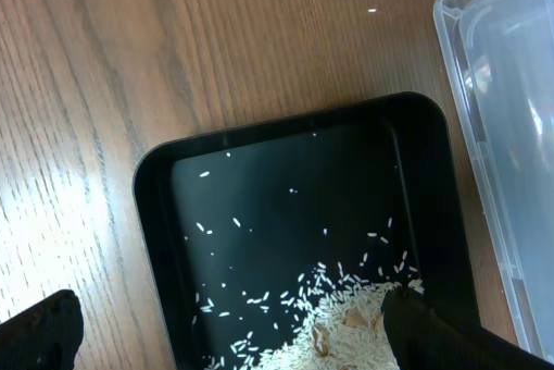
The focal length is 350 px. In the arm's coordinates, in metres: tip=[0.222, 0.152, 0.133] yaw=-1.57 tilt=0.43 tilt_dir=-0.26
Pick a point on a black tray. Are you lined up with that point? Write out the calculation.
Black tray: at (362, 156)
Spot straight below the gripper: (204, 224)
Error right in the picture ≈ 0.107 m
Error up in the picture ≈ 0.047 m
Picture right, in the arm's axes = (cos(yaw), sin(yaw)) = (cos(-1.57), sin(-1.57)) = (0.001, -1.000)
Picture up, in the arm's axes = (-sin(yaw), cos(yaw)) = (1.000, 0.001)
Move = error right * picture right + error up * picture up = 0.107 * (0.001, -1.000) + 0.047 * (1.000, 0.001) = (0.047, -0.107) m
Goal = tip + move = (0.222, 0.152) + (0.047, -0.107) = (0.269, 0.045) m
Length of the move = sqrt(0.047^2 + (-0.107)^2) = 0.117 m
Lined up (within 0.02 m)? 0.117 >= 0.02, so no
